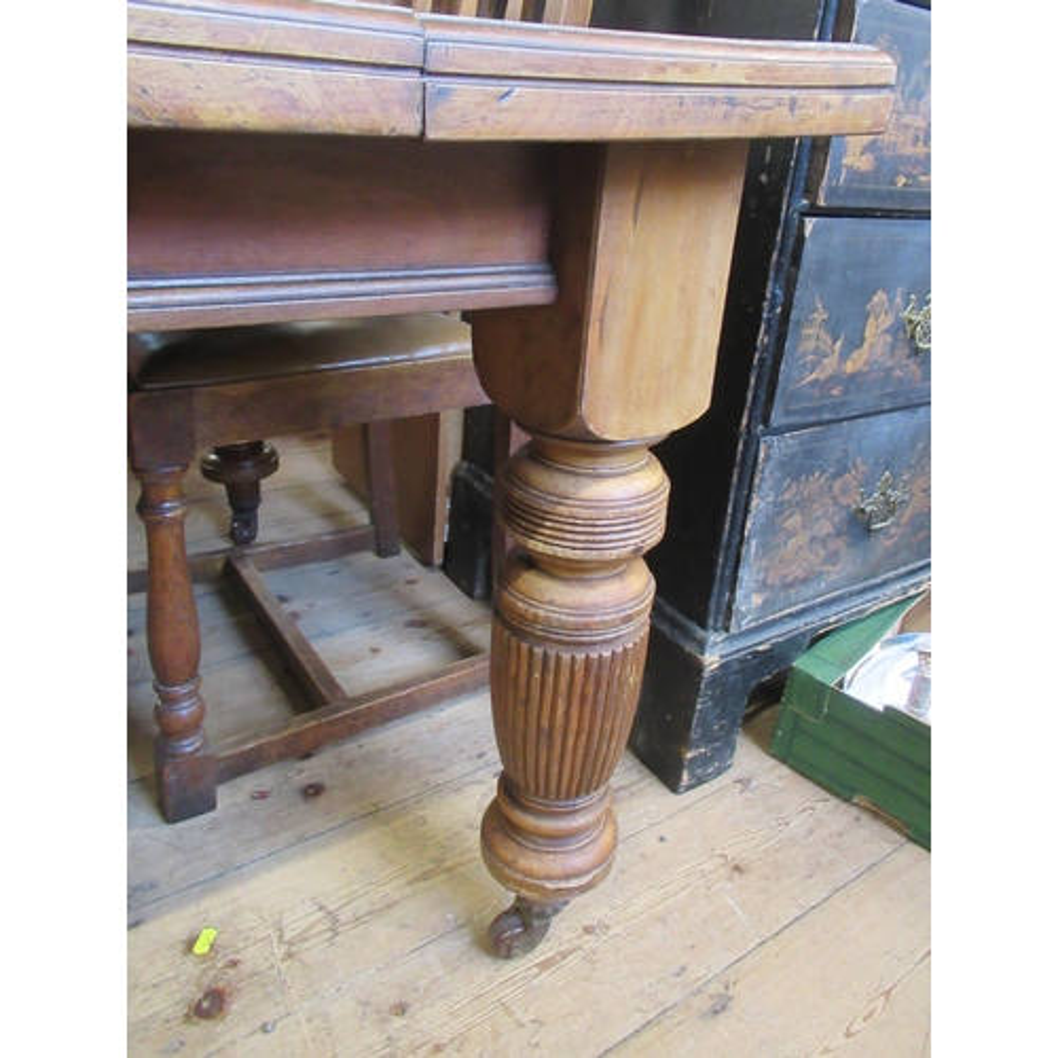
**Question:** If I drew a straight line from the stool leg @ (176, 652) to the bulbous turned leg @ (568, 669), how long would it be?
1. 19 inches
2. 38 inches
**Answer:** 1

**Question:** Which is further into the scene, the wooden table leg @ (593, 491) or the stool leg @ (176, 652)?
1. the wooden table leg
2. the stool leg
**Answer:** 2

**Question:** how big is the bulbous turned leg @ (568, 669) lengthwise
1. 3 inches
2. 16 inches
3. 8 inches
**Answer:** 2

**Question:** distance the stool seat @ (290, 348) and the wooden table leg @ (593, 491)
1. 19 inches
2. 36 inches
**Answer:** 1

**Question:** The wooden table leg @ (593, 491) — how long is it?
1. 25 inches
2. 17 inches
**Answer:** 1

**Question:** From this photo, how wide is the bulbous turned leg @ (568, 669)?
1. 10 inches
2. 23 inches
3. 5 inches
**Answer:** 3

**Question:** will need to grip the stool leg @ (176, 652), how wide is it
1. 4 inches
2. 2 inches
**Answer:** 2

